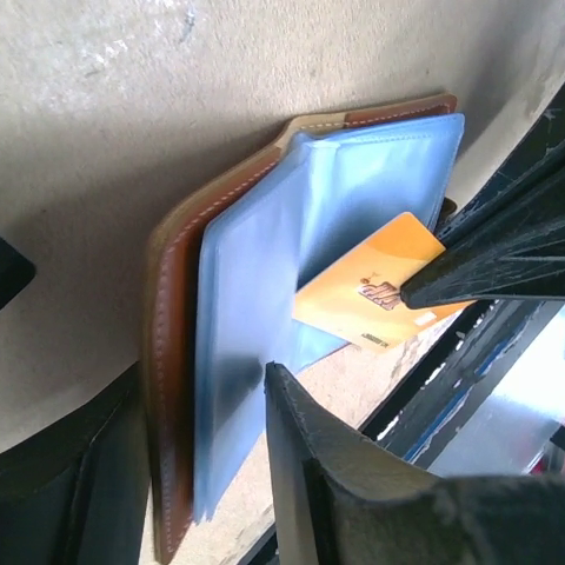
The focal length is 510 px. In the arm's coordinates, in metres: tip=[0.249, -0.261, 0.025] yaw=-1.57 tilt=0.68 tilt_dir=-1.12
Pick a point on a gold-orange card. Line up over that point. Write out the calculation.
Gold-orange card: at (349, 303)
Spot straight below the gripper: (210, 369)
Gap right in the picture ≈ 0.062 m
Gap up in the picture ≈ -0.003 m
Picture right, in the arm's axes = (cos(yaw), sin(yaw)) = (cos(-1.57), sin(-1.57)) = (0.001, -1.000)
Picture up, in the arm's axes = (-sin(yaw), cos(yaw)) = (1.000, 0.001)
Move = gap right × picture right + gap up × picture up = 0.062 × (0.001, -1.000) + (-0.003) × (1.000, 0.001) = (-0.003, -0.062) m
Target = tip + move = (0.249, -0.261) + (-0.003, -0.062) = (0.246, -0.323) m
Length of the move = √((-0.003)² + (-0.062)²) = 0.062 m
Already lined up (within 0.02 m)? 0.062 ≥ 0.02, so no
